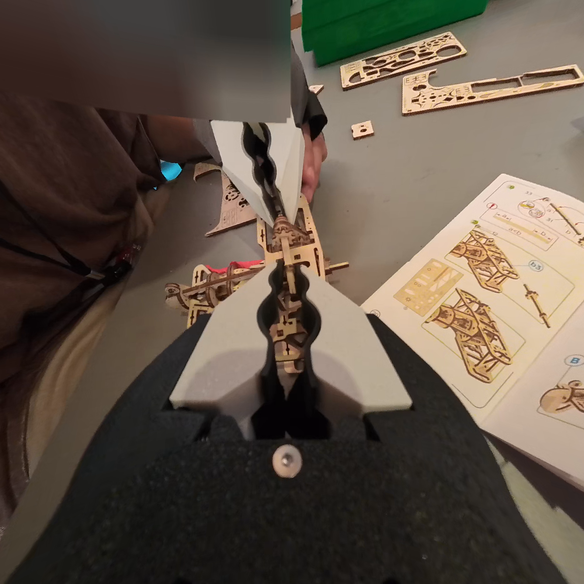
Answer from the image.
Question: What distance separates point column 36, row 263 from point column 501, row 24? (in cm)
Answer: roughly 66.1 centimeters

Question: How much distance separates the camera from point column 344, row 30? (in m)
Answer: roughly 0.404 meters

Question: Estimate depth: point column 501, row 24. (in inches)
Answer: roughly 13.9 inches

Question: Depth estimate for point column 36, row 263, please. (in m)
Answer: roughly 0.232 meters

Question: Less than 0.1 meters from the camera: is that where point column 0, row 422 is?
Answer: no

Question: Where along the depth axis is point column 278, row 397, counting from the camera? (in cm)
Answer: roughly 16.6 centimeters

